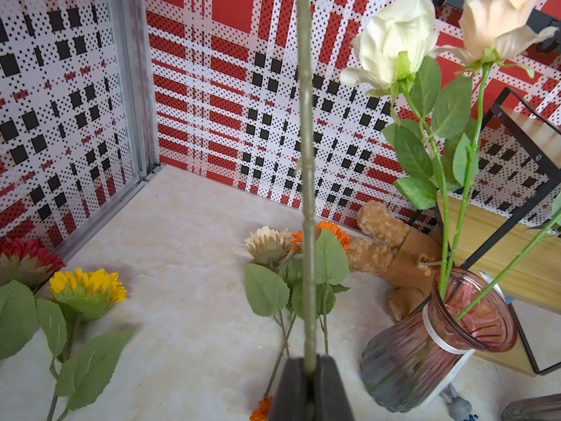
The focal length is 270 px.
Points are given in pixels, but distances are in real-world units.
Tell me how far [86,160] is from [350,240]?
1.611ft

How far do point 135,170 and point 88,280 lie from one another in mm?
343

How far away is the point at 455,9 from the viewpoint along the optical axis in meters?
0.390

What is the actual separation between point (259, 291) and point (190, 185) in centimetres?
30.1

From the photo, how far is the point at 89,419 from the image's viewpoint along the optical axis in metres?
0.331

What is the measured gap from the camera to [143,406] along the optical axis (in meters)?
0.347

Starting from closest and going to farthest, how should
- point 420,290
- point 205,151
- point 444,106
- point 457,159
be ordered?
point 444,106, point 457,159, point 420,290, point 205,151

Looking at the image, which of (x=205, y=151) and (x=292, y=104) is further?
(x=205, y=151)

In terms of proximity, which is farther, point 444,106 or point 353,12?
point 353,12

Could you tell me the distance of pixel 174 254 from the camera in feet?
1.662

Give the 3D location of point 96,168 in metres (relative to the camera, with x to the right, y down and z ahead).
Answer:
(-0.345, -0.074, 0.560)

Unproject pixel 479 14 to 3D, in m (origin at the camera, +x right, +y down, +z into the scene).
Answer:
(0.162, -0.150, 0.212)

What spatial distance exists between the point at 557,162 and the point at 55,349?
598 millimetres

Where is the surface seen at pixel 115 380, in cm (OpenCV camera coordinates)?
(-20.5, 20.0, 36.1)

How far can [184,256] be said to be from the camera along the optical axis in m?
0.507

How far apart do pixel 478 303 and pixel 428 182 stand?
17.4 cm

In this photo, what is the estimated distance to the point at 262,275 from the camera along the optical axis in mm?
459

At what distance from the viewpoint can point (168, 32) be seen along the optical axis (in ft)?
1.695

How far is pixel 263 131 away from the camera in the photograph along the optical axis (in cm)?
59.8

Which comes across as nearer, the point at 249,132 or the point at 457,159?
the point at 457,159

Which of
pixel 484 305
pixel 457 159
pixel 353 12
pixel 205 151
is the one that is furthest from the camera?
pixel 205 151

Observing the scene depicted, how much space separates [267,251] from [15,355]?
339 mm

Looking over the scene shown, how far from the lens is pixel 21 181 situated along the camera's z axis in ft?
1.395
